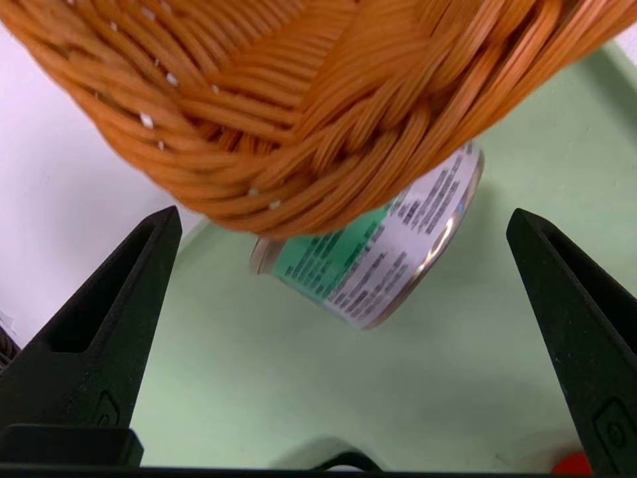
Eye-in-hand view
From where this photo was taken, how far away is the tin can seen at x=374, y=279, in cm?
10.1 cm

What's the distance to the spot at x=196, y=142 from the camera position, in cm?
7.9 cm

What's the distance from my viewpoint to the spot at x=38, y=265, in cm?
23.7 cm

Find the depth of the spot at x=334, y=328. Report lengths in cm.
18.2 cm

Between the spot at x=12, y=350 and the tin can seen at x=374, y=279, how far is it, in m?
0.265 m

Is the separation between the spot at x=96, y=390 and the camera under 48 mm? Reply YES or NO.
NO

